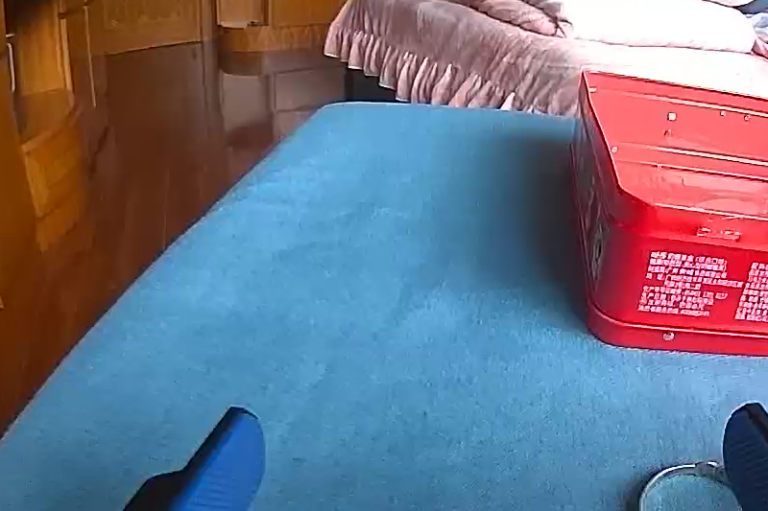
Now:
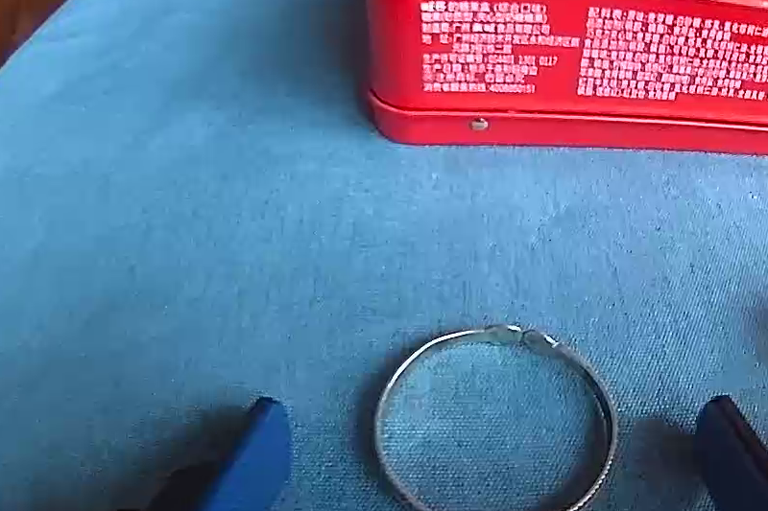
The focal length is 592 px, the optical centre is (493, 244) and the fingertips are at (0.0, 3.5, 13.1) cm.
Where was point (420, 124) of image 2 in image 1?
[629, 332]
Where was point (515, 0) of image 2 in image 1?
[709, 255]
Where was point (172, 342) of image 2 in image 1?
[472, 468]
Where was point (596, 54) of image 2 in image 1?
[751, 292]
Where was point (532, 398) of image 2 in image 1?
[721, 505]
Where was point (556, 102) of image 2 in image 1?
[720, 323]
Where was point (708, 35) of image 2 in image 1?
out of view
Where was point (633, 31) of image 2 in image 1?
out of view
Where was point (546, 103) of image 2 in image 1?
[714, 323]
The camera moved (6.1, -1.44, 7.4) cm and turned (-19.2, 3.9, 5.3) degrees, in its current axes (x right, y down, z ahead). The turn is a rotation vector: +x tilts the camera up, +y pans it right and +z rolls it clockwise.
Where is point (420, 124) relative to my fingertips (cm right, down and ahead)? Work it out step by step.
Same point in image 1: (629, 332)
Lens distortion: small
Without the rotation = (629, 332) rotated by (19.2, -3.9, -5.3) degrees = (586, 121)
Parallax in x = 586 − 420 = 166 px
Pixels from centre = 586 − 493 = 93 px
Depth = (focal length × move right − pixels from centre × move ahead) ÷ parallax = (592 × 6.1 − 93 × 7.4) ÷ 166 = (3611.2 − 688.2) ÷ 166 = 2923 ÷ 166 = 17.6 cm
Right of the camera = (x − centre x) × depth ÷ focal length = (420 − 493) × 17.6 ÷ 592 = -2.2 cm
Down from the camera = (y − centre y) × depth ÷ focal length = (124 − 244) × 17.6 ÷ 592 = -3.6 cm
From the fingertips = (right, down, depth) − fingertips = (-2.2, -3.6, 17.6) − (0.0, 3.5, 13.1) = (-2.2, -7.1, 4.5) cm
Would the fingertips close on that exact spot? no
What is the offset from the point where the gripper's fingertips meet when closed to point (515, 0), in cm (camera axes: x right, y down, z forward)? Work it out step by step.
Same point in image 1: (709, 255)
Lens distortion: too large to triangulate
Estimated depth ≈ 14.1 cm
Right of the camera ≈ 0.5 cm
Down from the camera ≈ -6.2 cm
From the fingertips = (right, down, depth) − fingertips = (0.5, -6.2, 14.1) − (0.0, 3.5, 13.1) = (0.5, -9.7, 1.0) cm
Would the fingertips close on that exact spot? no
